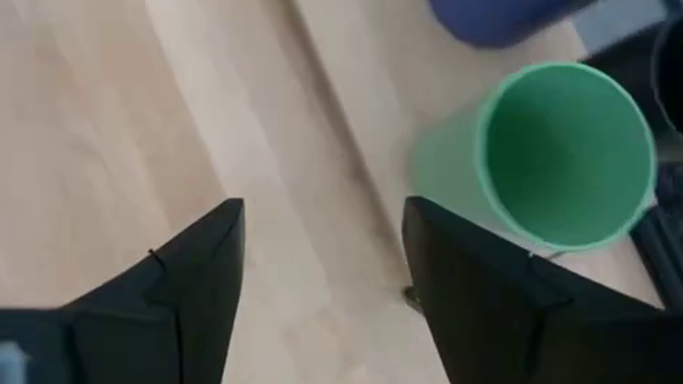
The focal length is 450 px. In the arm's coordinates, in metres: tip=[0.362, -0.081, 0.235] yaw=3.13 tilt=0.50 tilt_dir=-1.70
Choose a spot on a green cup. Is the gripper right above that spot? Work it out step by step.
Green cup: pixel (562, 158)
Spot straight below the gripper: (273, 204)
Gap right in the picture ≈ 0.143 m
Gap up in the picture ≈ 0.026 m
Picture right, in the arm's axes = (cos(yaw), sin(yaw)) = (cos(3.13), sin(3.13)) = (-1.000, 0.012)
Picture up, in the arm's axes = (-sin(yaw), cos(yaw)) = (-0.012, -1.000)
Move = gap right × picture right + gap up × picture up = 0.143 × (-1.000, 0.012) + 0.026 × (-0.012, -1.000) = (-0.143, -0.024) m
New position = tip + move = (0.362, -0.081) + (-0.143, -0.024) = (0.219, -0.105) m
Distance to move = √((-0.143)² + (-0.024)²) = 0.145 m
Lined up (within 0.02 m)? 0.145 ≥ 0.02, so no
